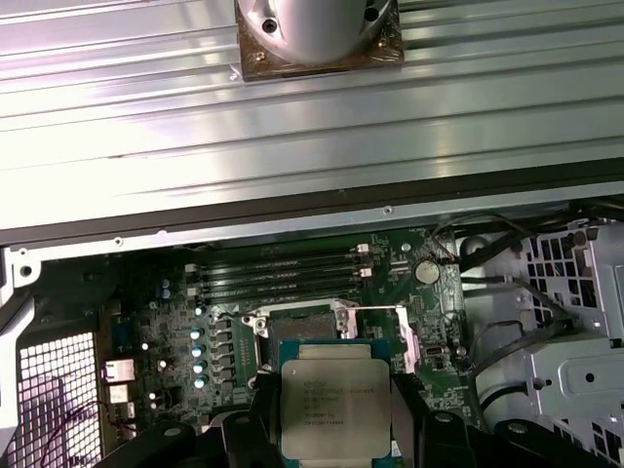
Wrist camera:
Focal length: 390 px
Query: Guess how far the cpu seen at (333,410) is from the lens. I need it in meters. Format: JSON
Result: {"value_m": 0.147}
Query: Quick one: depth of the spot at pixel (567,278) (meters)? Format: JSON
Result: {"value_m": 0.288}
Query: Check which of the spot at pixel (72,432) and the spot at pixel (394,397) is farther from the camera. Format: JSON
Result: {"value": "spot at pixel (72,432)"}
